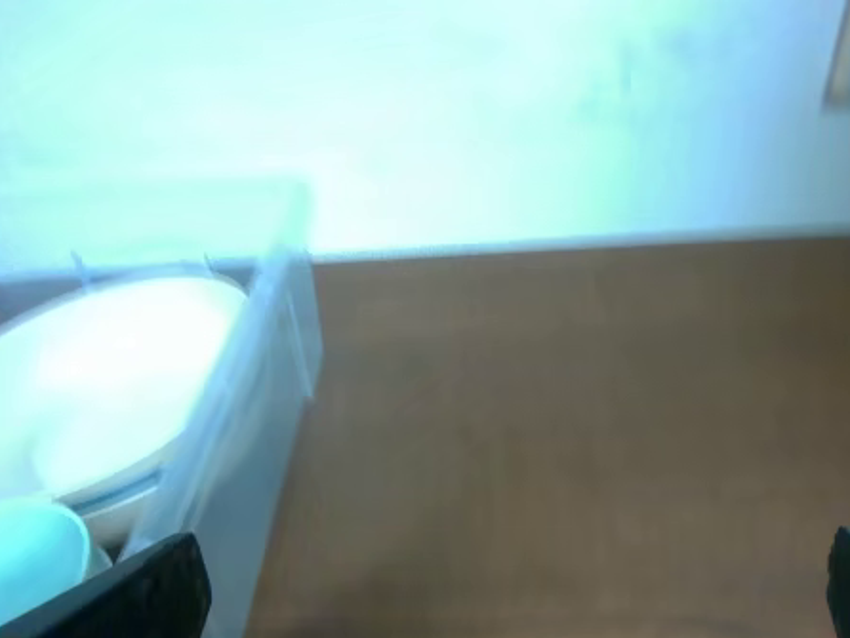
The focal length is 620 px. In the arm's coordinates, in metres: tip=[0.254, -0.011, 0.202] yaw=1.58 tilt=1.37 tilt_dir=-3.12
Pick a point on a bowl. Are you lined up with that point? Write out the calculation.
Bowl: at (48, 418)
Spot straight below the gripper: below the picture
Error right in the picture ~ -0.311 m
Error up in the picture ~ 0.240 m
Picture right, in the arm's axes = (cos(yaw), sin(yaw)) = (cos(1.58), sin(1.58)) = (-0.009, 1.000)
Picture up, in the arm's axes = (-sin(yaw), cos(yaw)) = (-1.000, -0.009)
Move = error right * picture right + error up * picture up = -0.311 * (-0.009, 1.000) + 0.240 * (-1.000, -0.009) = (-0.237, -0.313) m
Goal = tip + move = (0.254, -0.011) + (-0.237, -0.313) = (0.017, -0.324) m
Distance to move = sqrt((-0.237)**2 + (-0.313)**2) = 0.393 m
Lined up (within 0.02 m)? 0.393 >= 0.02, so no
